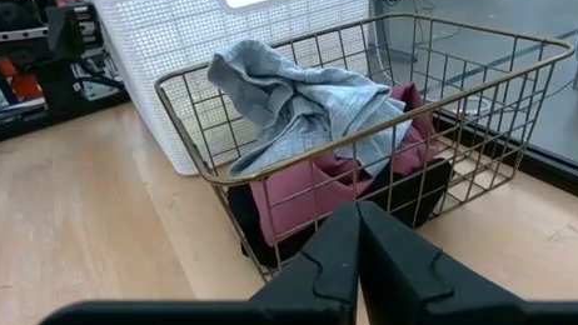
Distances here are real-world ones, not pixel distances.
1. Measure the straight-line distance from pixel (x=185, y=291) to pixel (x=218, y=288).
It comes to 0.025 m.
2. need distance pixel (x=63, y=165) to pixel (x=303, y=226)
0.407 m or so.
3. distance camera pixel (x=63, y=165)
The depth is 0.544 m.
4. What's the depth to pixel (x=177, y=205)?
Approximately 0.412 m.
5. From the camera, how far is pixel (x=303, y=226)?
The depth is 0.277 m.
